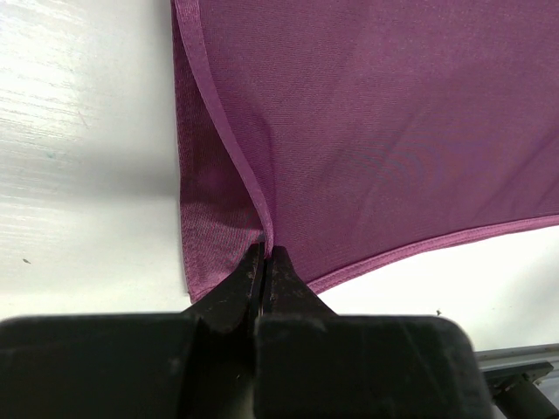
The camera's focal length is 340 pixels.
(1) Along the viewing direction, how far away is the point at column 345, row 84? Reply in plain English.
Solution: Close to 15.0 centimetres.
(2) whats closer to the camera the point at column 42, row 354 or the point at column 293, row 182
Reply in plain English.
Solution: The point at column 42, row 354 is closer to the camera.
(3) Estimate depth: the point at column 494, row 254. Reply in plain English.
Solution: Around 28.6 centimetres.
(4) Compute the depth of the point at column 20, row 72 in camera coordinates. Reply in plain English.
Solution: 11.2 centimetres.
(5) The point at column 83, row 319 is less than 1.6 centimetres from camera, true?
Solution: No
